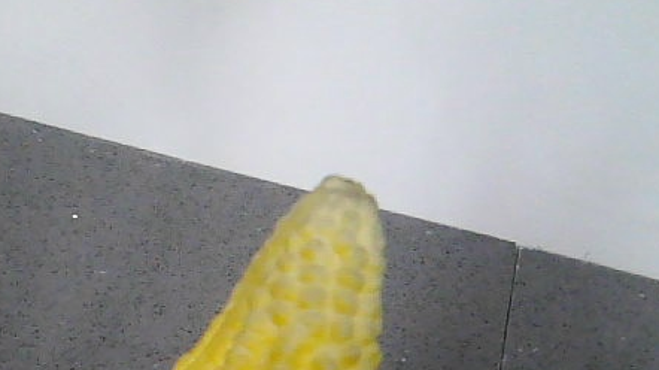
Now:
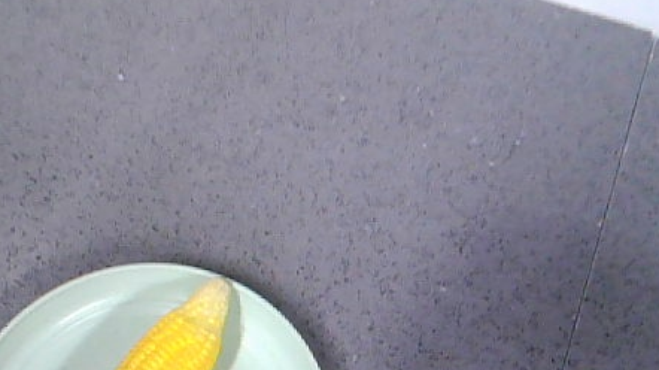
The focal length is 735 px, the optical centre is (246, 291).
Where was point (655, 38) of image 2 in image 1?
[518, 249]
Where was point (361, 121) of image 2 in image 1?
hidden
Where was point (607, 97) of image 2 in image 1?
[481, 310]
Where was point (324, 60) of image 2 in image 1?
[217, 288]
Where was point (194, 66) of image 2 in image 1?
[92, 302]
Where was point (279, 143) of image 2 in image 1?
out of view
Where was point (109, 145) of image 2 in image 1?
out of view
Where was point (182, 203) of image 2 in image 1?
out of view
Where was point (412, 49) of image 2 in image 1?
hidden
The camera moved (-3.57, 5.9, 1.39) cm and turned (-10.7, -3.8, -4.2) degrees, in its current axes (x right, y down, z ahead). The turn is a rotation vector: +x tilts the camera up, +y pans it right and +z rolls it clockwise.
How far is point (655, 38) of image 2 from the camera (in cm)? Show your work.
In image 1: (518, 249)
Lens distortion: small
Without the rotation = (518, 249) rotated by (10.7, 3.8, 4.2) degrees = (591, 128)
Parallax in y = 128 - 38 = 90 px
Pixels from centre = 128 - 291 = -163 px
Depth = (focal length · move down - pixels from centre · move ahead) / parallax = (735 · 5.9 - (-163) · 1.39) / 90 = (4336.5 - (-226.57)) / 90 = 4563.07 / 90 = 50.7 cm
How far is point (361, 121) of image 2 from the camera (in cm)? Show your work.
In image 1: hidden, so can't triangulate
Depth by eye ≈ 48.6 cm
